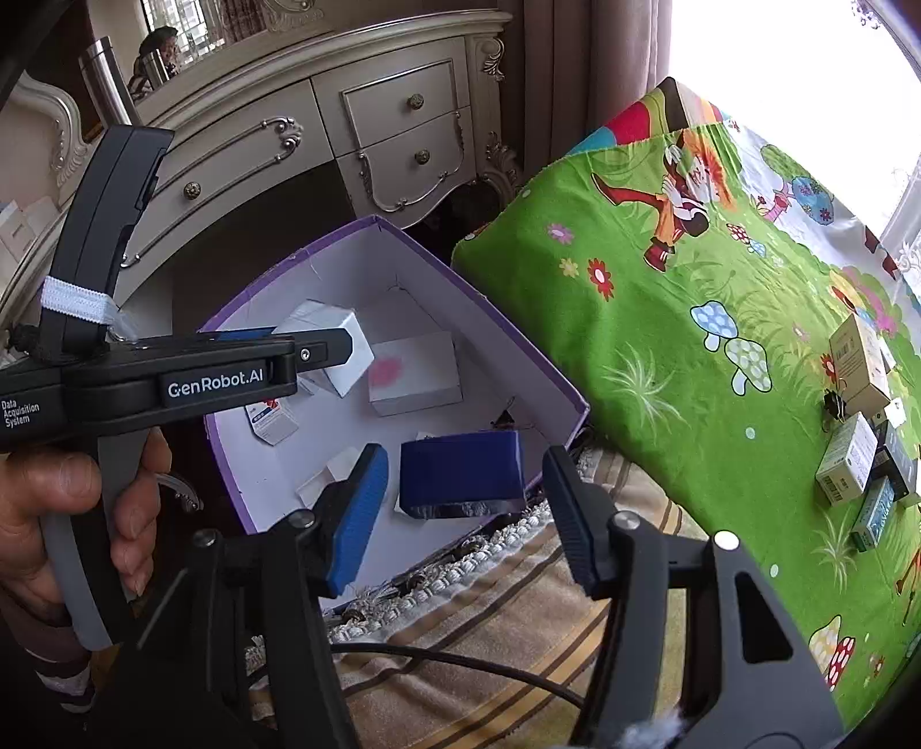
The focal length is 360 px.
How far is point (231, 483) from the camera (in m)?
0.21
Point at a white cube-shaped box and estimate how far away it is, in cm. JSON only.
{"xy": [414, 373], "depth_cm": 33.7}
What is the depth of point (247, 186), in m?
0.42
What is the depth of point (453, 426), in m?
0.34
